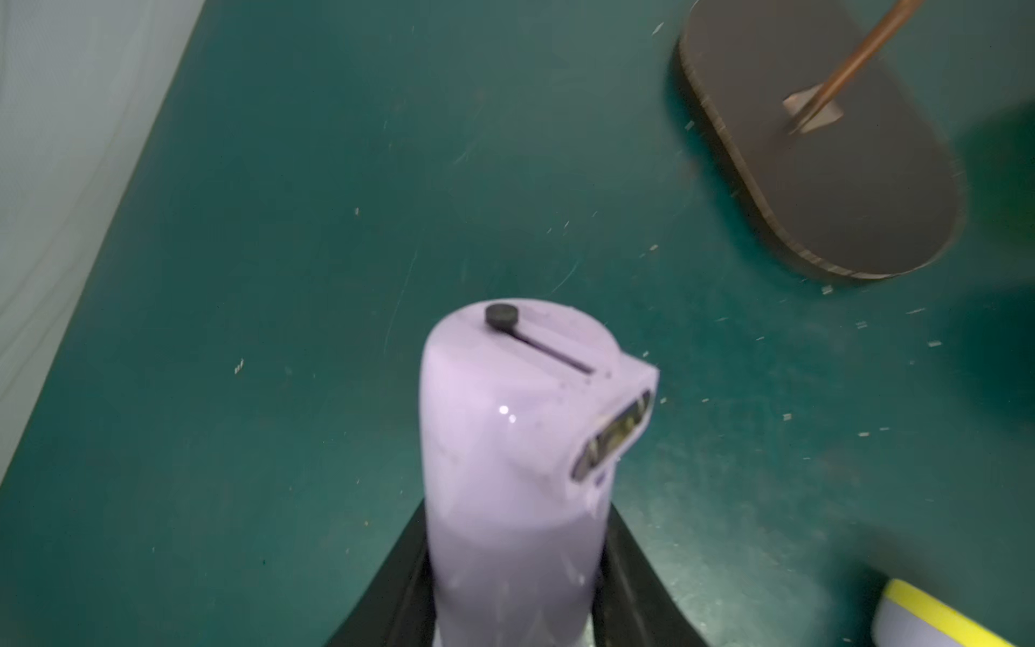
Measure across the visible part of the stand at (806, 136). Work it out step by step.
True size ≈ 12.8 cm
Opposite edges: (714, 157), (918, 111)
Size in the image = √((918 − 714)² + (157 − 111)²) = 209 px
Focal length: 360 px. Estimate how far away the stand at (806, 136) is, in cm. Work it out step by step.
Depth = focal length × true size / size in the image = 360 × 12.8 / 209 = 22.0 cm
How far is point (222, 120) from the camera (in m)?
0.277
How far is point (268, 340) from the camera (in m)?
0.238
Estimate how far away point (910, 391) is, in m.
0.208
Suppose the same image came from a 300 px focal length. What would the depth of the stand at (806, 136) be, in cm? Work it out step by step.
Depth = focal length × true size / size in the image = 300 × 12.8 / 209 = 18.4 cm
